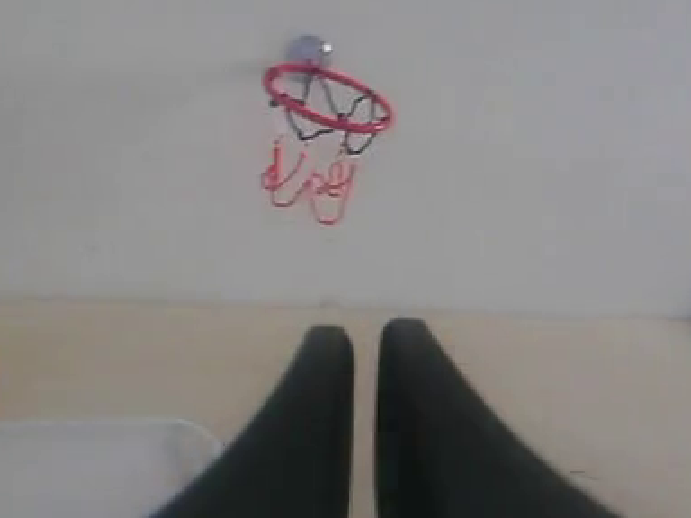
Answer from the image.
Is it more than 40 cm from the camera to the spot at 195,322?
yes
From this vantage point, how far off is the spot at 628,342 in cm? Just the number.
92.9
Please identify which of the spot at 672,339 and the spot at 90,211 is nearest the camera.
spot at 90,211
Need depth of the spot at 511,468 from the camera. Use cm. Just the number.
8.1
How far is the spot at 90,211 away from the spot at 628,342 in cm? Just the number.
55.9
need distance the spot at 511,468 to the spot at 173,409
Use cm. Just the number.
57.8
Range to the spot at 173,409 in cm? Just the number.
63.6
